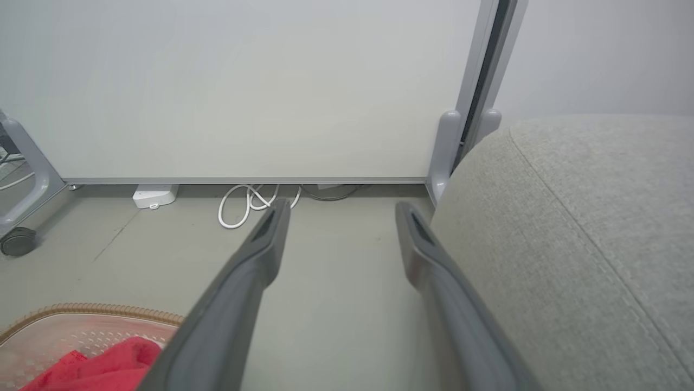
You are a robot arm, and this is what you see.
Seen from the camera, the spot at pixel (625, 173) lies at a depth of 17.2 cm.
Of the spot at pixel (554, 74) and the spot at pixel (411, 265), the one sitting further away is the spot at pixel (554, 74).
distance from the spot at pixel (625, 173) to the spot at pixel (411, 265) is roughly 19.4 cm
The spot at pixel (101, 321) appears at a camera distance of 31.1 cm.
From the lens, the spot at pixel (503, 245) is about 20.0 cm away.
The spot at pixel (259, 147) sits 57.7 cm from the camera.
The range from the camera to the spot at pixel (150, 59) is 46.2 cm.
